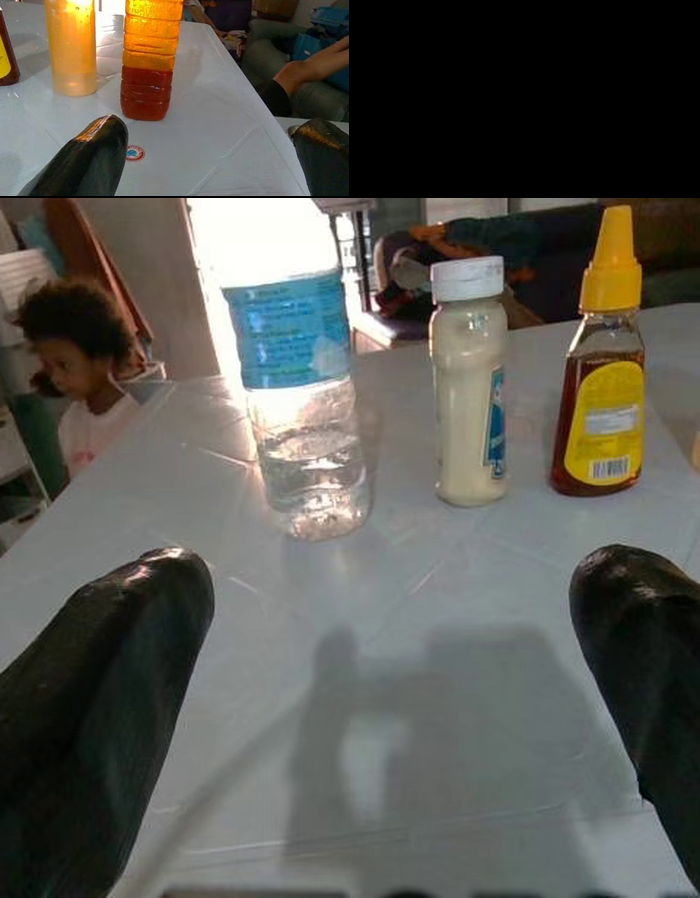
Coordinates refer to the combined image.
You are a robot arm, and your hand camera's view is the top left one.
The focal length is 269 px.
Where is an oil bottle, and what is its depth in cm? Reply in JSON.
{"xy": [150, 39], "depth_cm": 25.6}
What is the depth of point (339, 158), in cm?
7.4
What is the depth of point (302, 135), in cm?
9.5
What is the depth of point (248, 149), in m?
0.273
